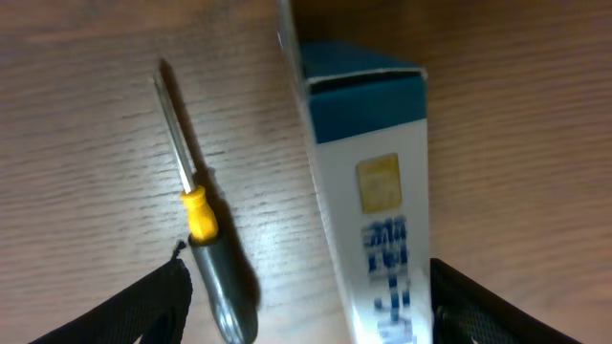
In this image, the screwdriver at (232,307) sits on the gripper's left.
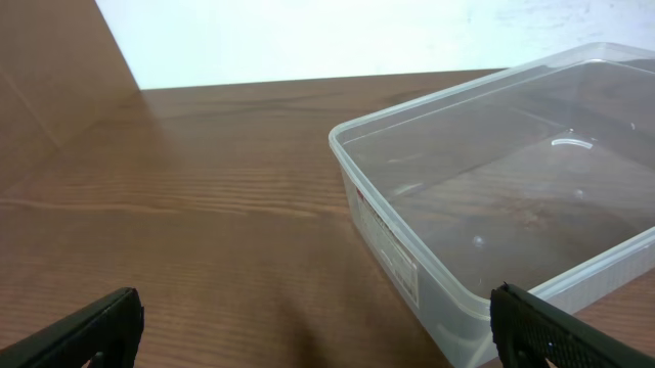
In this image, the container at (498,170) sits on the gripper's right.
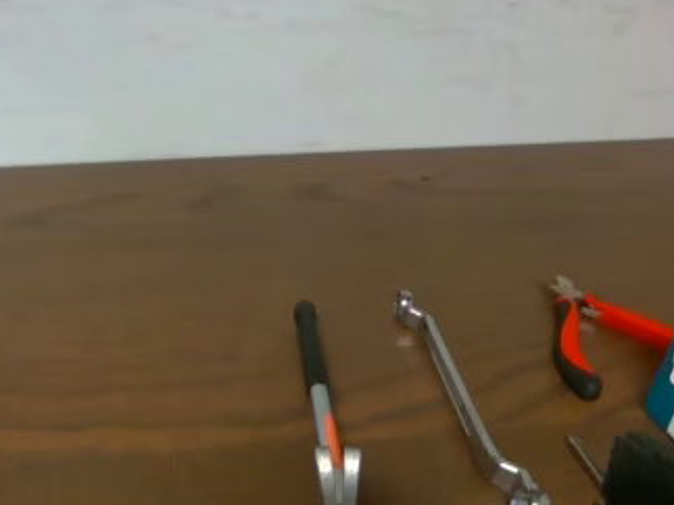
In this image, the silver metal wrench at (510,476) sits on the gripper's right.
